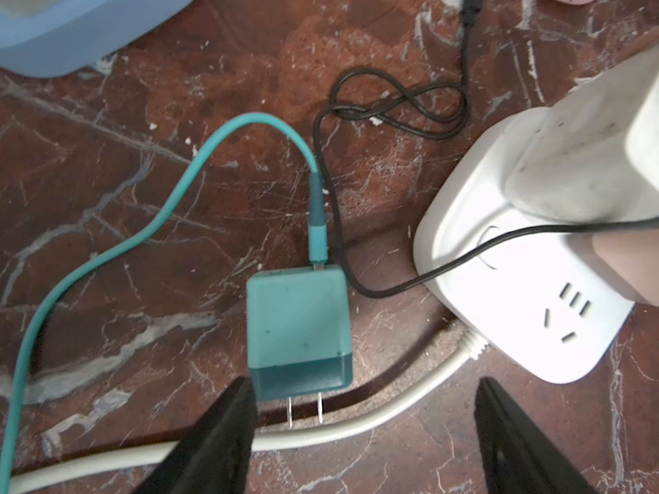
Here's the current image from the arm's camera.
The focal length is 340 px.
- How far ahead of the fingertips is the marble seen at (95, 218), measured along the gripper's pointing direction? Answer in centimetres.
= 6.7
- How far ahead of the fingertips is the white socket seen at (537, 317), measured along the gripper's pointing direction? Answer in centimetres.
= 4.9
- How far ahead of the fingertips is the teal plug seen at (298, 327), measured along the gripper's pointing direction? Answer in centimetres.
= 3.8
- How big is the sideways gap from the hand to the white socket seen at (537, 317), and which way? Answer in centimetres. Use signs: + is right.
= 7.7
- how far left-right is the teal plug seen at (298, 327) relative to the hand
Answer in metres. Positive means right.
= -0.025
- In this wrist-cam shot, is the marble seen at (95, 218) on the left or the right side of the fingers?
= left
